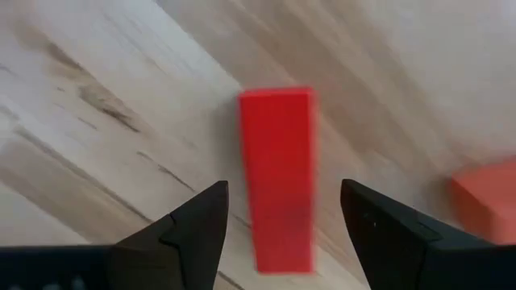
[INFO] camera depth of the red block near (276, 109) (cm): 10.1
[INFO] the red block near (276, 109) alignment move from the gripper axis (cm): left by 0.5, then up by 3.3
